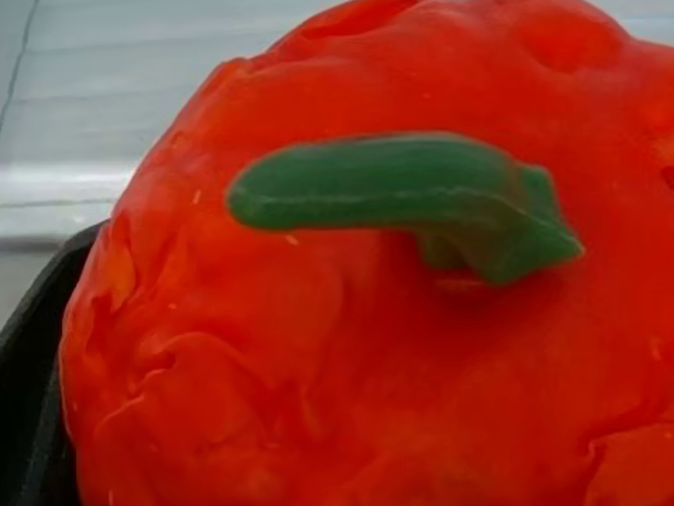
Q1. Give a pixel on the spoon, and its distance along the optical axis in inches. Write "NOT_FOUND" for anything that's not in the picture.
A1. NOT_FOUND

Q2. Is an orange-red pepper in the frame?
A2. yep

